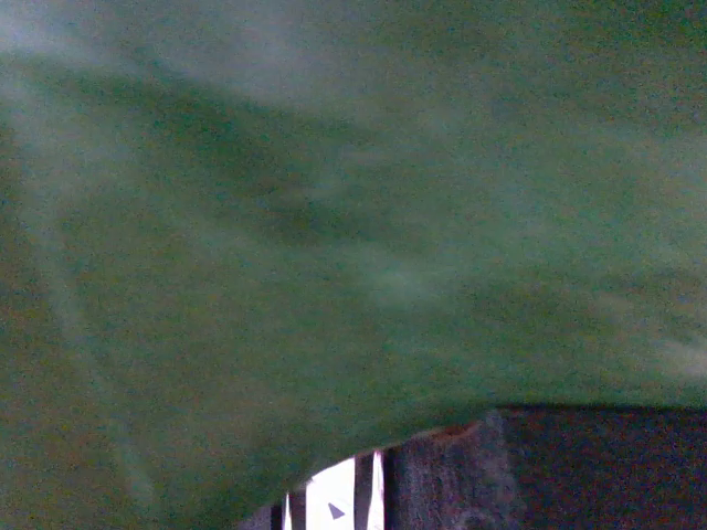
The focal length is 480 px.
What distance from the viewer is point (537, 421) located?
1.38 inches

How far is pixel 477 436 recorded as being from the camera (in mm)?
45

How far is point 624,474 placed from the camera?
3.2 cm

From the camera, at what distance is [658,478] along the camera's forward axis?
3.2cm

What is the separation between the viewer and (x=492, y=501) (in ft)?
0.14

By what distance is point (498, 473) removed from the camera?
4.0 cm

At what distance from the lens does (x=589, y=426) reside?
0.113 ft

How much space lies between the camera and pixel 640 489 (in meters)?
0.03
